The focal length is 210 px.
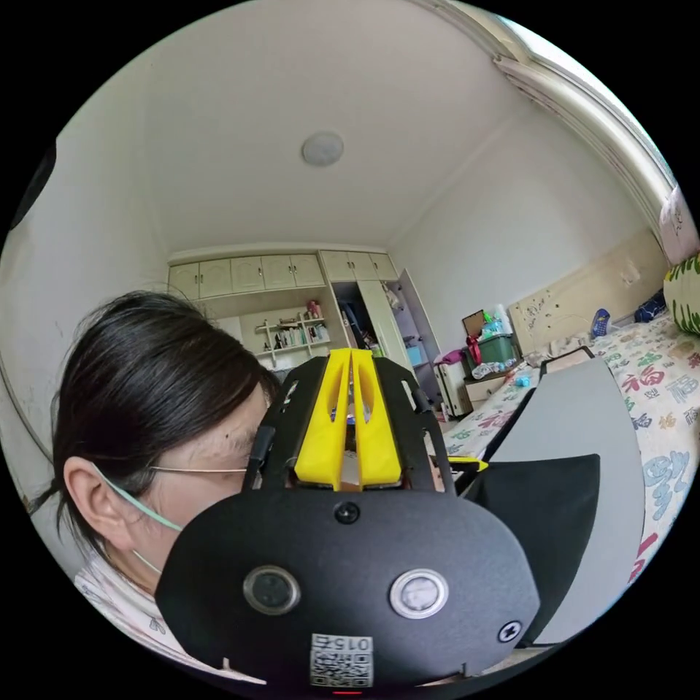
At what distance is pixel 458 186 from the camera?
1834 mm

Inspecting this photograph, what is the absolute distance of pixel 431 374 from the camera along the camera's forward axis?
9.213 feet

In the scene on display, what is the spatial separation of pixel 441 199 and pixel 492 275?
120.5 centimetres

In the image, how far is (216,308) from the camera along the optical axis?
218.8 cm

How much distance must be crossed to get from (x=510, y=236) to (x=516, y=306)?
0.714 metres

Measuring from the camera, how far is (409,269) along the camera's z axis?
2.850m

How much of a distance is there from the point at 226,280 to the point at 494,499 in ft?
8.993

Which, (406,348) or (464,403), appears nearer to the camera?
(464,403)

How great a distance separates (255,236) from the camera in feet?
7.191

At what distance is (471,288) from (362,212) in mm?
1610

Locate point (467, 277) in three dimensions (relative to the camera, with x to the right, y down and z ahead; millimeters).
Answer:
(1356, -853, 2101)

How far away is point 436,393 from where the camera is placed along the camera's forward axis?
108.10 inches

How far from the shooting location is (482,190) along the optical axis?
5.270ft

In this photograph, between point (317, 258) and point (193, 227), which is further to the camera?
point (317, 258)

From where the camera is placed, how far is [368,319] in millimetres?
2674

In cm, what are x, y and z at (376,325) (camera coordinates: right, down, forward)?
(33.3, -31.8, 261.6)

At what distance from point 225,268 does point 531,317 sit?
3.314 meters

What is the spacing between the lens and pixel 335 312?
8.383 ft

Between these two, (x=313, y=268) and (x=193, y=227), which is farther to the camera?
(x=313, y=268)

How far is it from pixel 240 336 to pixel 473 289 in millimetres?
2892

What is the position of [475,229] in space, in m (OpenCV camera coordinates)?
(1.400, -1.358, 1.855)
